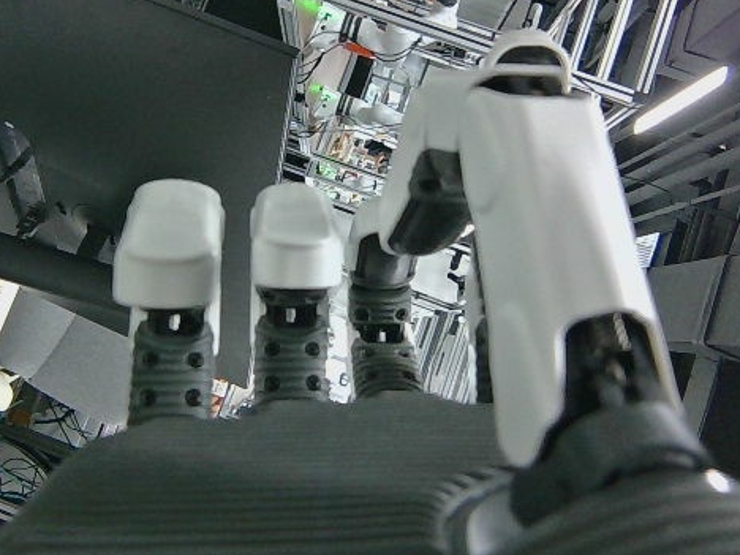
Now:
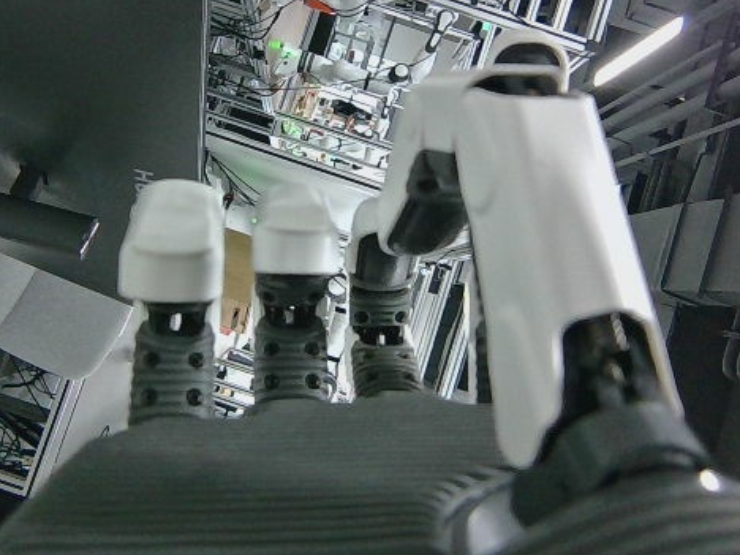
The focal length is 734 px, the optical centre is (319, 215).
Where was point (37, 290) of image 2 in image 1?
[78, 332]
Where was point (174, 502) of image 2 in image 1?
on the gripper
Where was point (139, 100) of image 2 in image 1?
[215, 166]
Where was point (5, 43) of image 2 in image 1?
[83, 106]
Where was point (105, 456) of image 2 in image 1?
on the gripper
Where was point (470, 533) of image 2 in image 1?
on the gripper
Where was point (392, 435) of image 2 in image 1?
on the gripper
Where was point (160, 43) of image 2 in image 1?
[242, 112]
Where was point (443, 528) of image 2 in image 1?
on the gripper
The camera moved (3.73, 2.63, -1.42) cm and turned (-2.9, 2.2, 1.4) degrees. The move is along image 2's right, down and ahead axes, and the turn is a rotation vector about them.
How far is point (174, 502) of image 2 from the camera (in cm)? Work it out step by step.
Same point in image 1: it moves with the camera, so can't triangulate
Depth ≈ 10.8 cm
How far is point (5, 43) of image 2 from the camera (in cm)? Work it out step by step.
Same point in image 1: (83, 106)
Lens distortion: small
Without the rotation = (83, 106) rotated by (2.9, -2.2, -1.4) degrees = (46, 72)
Disparity in x = 46 - 5 = 41 px
Pixels from centre = 46 - 319 = -273 px
Depth = (focal length × move right - pixels from centre × move ahead) / disparity = (734 × 3.73 - (-273) × (-1.42)) / 41 = (2737.82 - 387.66) / 41 = 2350.16 / 41 = 57.3 cm
